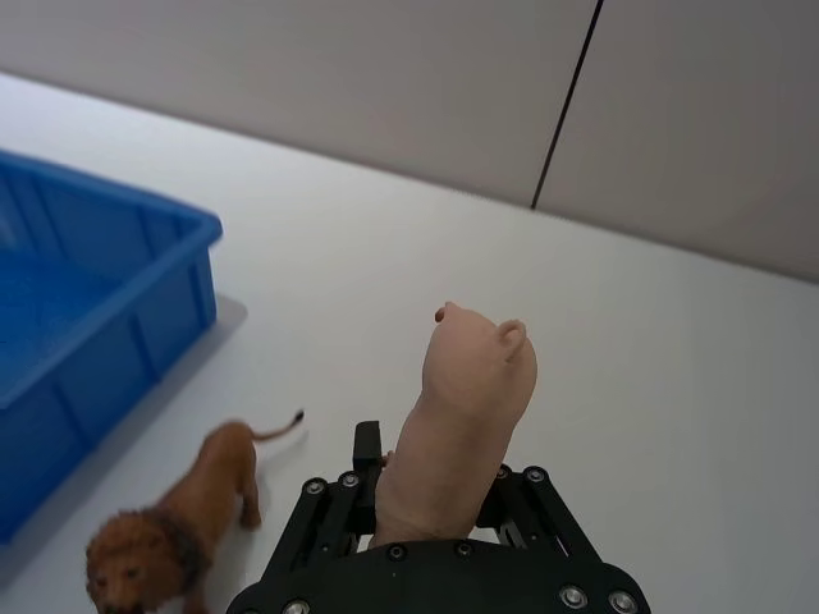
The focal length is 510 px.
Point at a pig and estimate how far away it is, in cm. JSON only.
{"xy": [465, 397], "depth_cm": 12.2}
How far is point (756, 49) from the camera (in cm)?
36.1
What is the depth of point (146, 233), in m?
0.294
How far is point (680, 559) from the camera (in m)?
0.239
